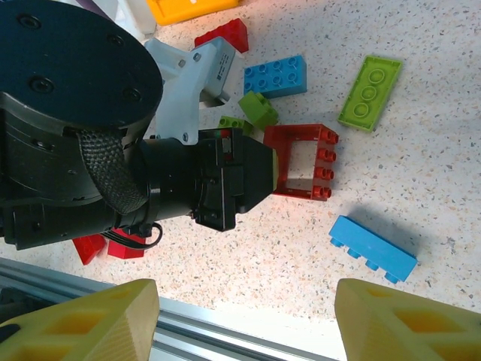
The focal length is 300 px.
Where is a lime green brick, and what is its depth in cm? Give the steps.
Position in the image: (259, 112)
Edge pixels: (248, 118), (270, 102)
Apparent size = sqrt((270 - 248)**2 + (118 - 102)**2) = 27 px
Physical size ~ 2.8 cm
Distance = focal length * physical size / apparent size = 300 * 2.8 / 27 = 31.1 cm
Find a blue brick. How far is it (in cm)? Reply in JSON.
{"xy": [381, 253], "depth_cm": 22.1}
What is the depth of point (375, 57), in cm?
25.7
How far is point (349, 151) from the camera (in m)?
0.27
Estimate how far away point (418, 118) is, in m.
0.25
